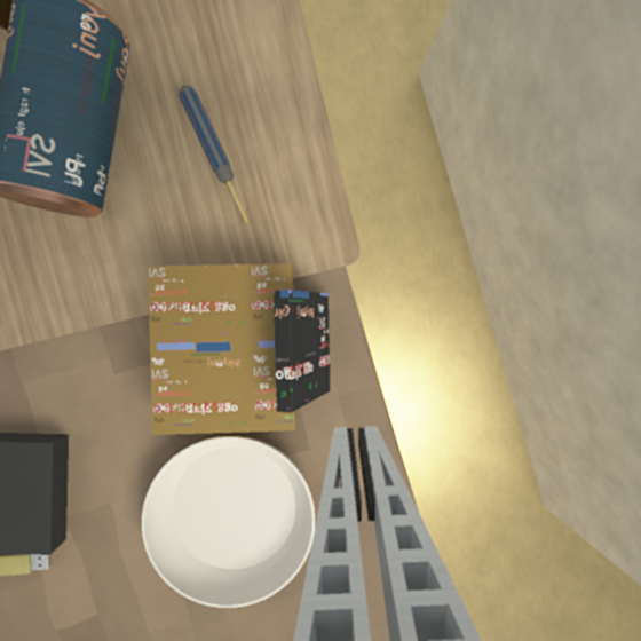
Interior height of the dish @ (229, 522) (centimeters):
2.2
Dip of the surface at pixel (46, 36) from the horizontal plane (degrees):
8
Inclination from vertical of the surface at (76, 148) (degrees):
40
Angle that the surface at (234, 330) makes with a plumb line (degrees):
90
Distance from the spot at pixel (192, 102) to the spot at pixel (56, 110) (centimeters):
8.9
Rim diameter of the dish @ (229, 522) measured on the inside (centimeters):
11.6
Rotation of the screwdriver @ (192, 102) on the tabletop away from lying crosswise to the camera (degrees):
65
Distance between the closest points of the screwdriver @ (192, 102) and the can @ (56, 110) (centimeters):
3.5
